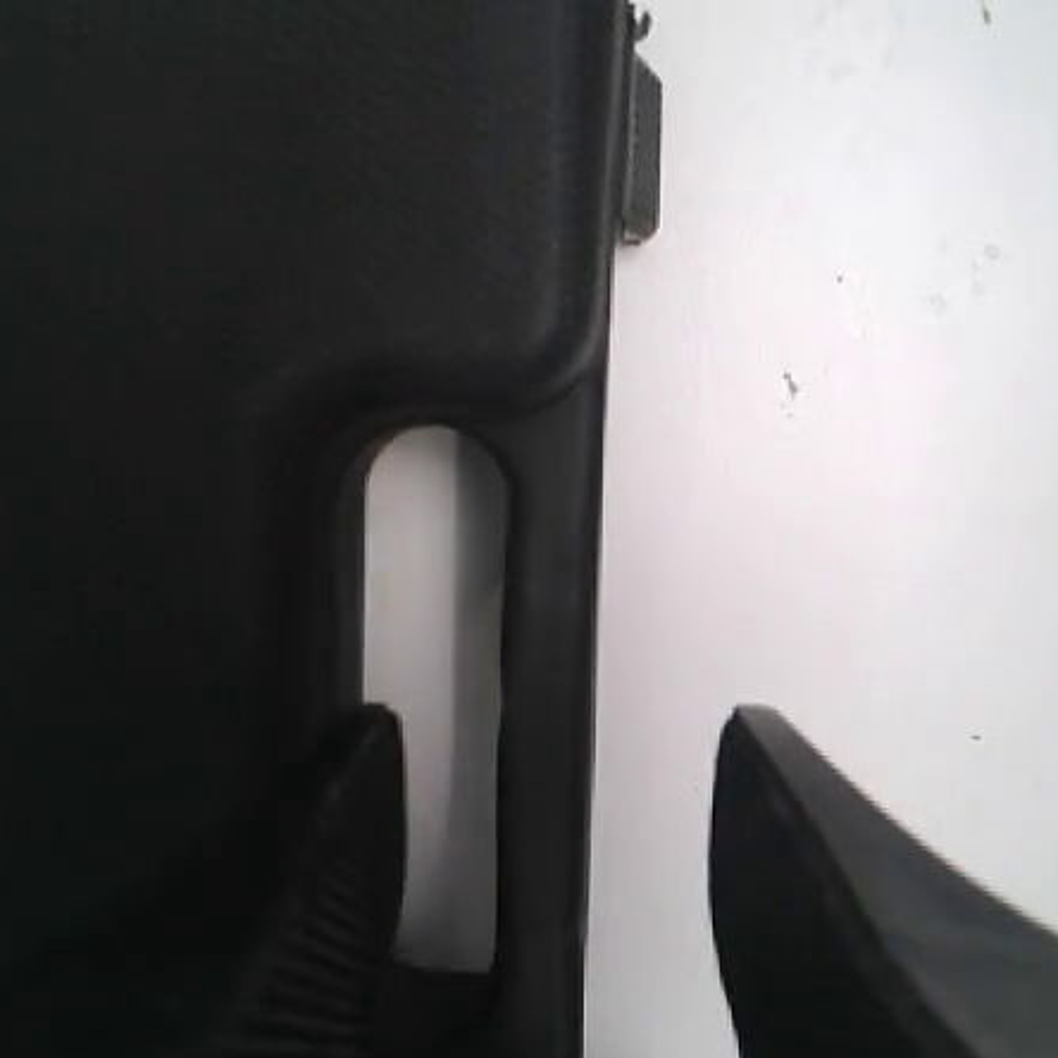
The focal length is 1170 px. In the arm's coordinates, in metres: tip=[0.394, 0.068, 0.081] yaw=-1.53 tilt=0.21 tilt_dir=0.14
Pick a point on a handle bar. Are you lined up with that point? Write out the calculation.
Handle bar: pixel (551, 549)
Where the gripper would land: (554, 690)
Gap right in the picture ~ -0.001 m
Gap up in the picture ~ 0.021 m
Picture right, in the arm's axes = (cos(yaw), sin(yaw)) = (cos(-1.53), sin(-1.53)) = (0.041, -0.999)
Picture up, in the arm's axes = (-sin(yaw), cos(yaw)) = (0.999, 0.041)
Move = gap right * picture right + gap up * picture up = -0.001 * (0.041, -0.999) + 0.021 * (0.999, 0.041) = (0.021, 0.002) m
Goal = tip + move = (0.394, 0.068) + (0.021, 0.002) = (0.415, 0.070) m
Distance to move = sqrt(0.021**2 + 0.002**2) = 0.021 m
Lined up (within 0.02 m)? 0.021 >= 0.02, so no
